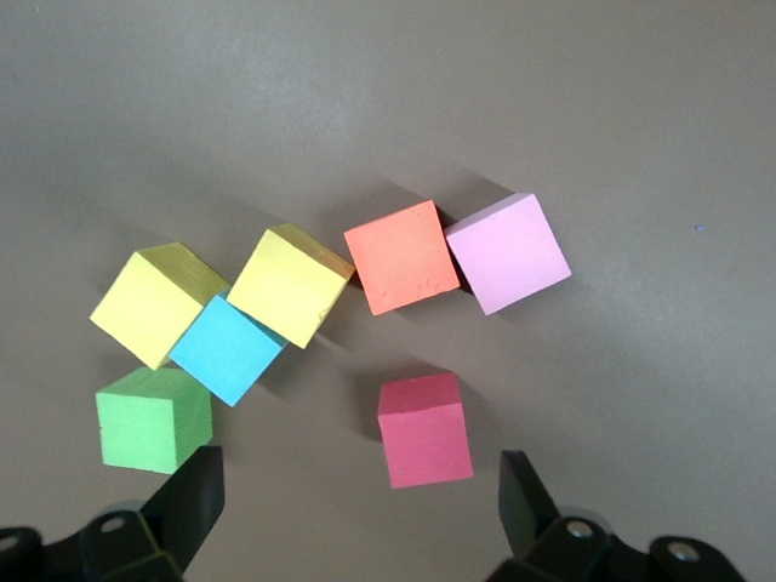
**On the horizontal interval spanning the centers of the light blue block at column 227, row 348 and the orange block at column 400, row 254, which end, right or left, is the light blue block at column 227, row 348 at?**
left

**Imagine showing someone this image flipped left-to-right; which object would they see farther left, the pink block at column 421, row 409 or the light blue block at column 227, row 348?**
the pink block

